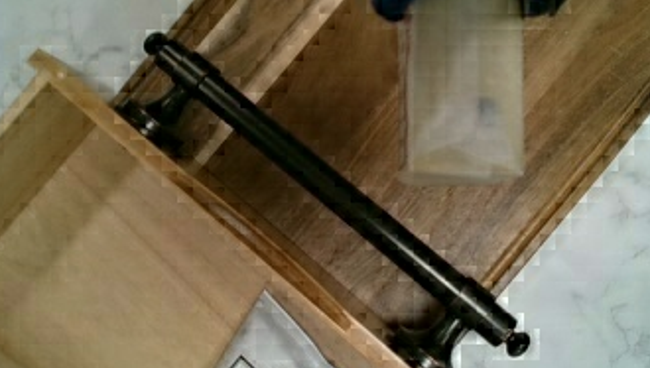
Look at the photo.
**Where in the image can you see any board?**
[599, 63]

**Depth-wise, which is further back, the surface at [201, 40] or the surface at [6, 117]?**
surface at [201, 40]

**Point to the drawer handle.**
[322, 191]

